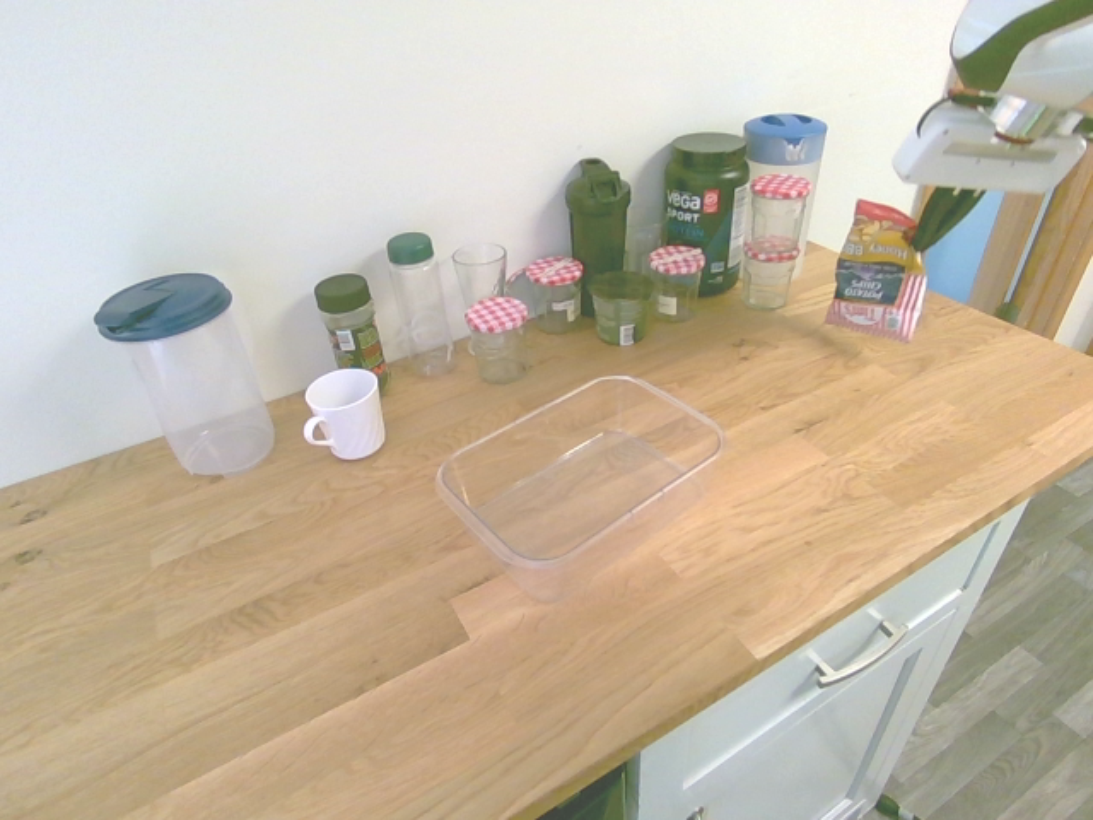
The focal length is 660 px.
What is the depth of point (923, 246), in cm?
83.1
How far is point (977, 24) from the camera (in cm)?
57.0
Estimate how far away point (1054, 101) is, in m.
0.58
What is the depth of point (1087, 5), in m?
0.47
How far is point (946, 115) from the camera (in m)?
0.70
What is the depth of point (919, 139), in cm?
71.7
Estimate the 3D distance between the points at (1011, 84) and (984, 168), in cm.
18.4
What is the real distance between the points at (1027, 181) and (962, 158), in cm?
10.0
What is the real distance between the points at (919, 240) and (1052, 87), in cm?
27.7
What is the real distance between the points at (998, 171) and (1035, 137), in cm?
6.2
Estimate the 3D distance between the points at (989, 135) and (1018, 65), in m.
0.17
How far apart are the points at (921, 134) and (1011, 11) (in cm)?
17.5
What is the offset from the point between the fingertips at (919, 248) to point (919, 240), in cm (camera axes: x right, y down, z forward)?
-0.8, -0.7, -1.4
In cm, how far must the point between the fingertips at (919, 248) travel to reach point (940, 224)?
4.7
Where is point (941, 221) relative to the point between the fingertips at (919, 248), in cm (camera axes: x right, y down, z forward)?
0.0, -2.1, -4.8
